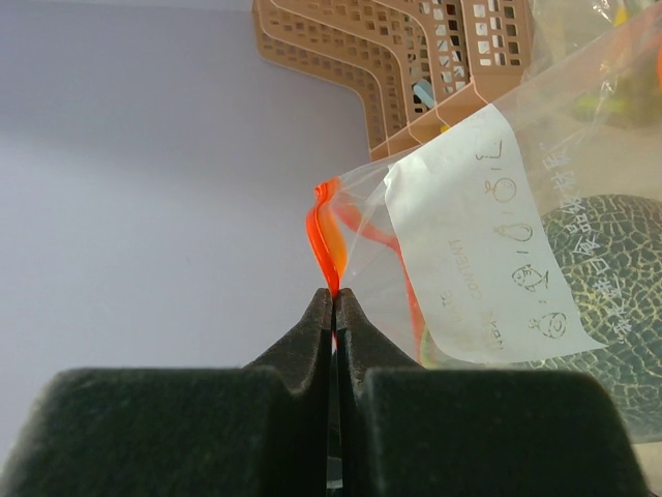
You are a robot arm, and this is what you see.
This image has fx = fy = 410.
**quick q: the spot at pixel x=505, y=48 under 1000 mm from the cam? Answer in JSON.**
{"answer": true}

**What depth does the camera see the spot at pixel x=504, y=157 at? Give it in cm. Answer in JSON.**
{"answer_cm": 17.5}

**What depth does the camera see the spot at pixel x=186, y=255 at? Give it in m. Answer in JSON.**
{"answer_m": 0.681}

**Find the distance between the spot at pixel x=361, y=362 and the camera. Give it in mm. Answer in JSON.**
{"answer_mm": 81}

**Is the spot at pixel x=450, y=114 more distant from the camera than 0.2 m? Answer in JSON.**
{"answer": true}

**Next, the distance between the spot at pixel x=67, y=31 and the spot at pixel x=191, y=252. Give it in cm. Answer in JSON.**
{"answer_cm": 39.4}

